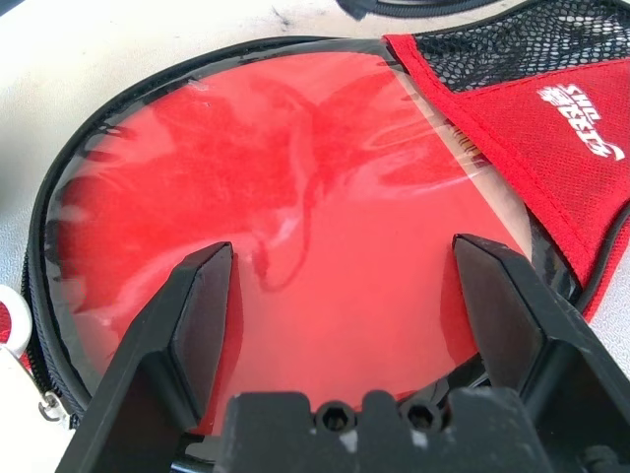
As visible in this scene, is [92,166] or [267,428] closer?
[267,428]

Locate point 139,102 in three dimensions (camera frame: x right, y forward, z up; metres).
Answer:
(-0.075, 0.164, 0.058)

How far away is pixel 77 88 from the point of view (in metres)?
0.185

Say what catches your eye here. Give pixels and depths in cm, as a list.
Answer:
- black zipper edging [45,198]: 14.0 cm

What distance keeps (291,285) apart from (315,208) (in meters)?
0.029

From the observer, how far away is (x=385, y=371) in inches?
4.60

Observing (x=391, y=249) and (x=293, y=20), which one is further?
(x=293, y=20)

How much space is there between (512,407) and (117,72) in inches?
8.48

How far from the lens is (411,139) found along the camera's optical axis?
151 millimetres

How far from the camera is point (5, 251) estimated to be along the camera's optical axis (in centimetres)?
14.2

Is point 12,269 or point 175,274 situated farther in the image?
point 12,269

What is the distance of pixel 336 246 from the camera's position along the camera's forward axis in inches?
5.25

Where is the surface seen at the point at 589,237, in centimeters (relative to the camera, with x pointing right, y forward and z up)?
(9.1, 12.8, 0.0)

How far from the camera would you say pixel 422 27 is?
0.689ft

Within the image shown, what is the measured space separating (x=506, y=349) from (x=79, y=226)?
14.1cm

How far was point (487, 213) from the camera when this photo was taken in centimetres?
13.5

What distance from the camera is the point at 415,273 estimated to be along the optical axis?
0.418 ft
